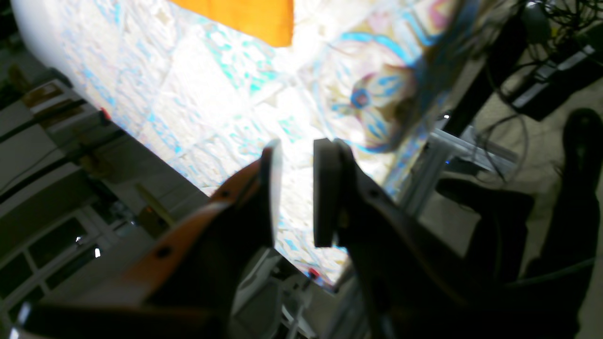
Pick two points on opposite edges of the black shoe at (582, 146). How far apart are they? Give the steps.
Actual size ≈ 20.7 cm
Opposite edges: (582, 188), (583, 108)
Size in the image = √((583 - 582)² + (188 - 108)²) = 80 px
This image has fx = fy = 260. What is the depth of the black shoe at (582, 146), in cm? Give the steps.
Depth = focal length × actual size / size in the image = 260 × 20.7 / 80 = 67.3 cm
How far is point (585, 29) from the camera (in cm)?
53.3
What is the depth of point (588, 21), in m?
0.528
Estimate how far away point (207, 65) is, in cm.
28.1
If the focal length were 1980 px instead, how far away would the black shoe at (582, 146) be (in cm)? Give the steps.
Depth = focal length × actual size / size in the image = 1980 × 20.7 / 80 = 512.3 cm
